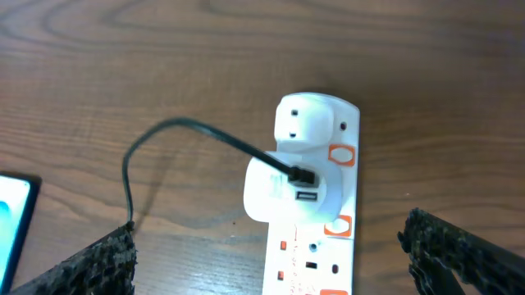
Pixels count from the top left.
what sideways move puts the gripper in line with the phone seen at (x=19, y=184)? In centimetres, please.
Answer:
27.9 centimetres to the left
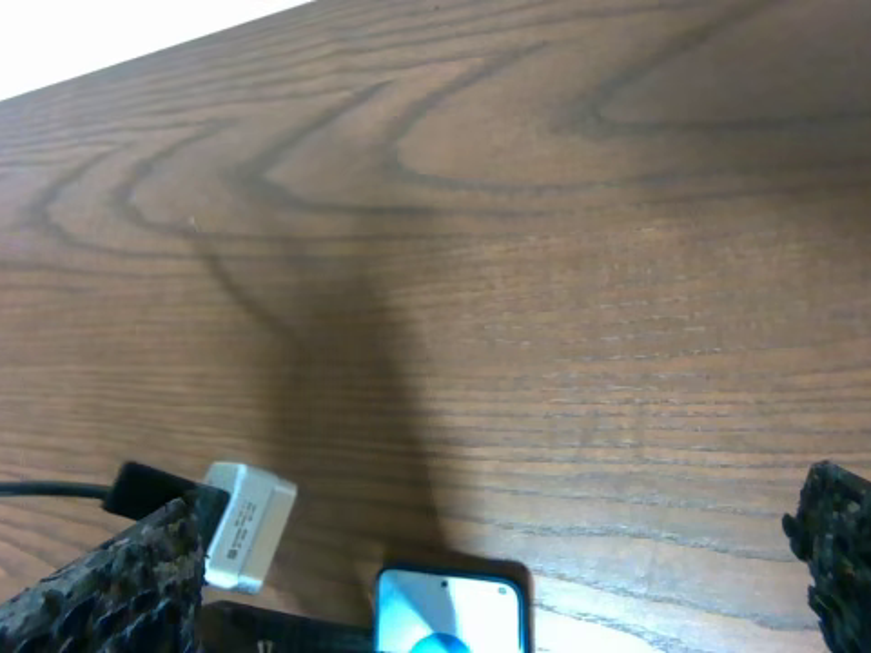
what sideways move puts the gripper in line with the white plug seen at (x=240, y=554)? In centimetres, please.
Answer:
8.7 centimetres to the left
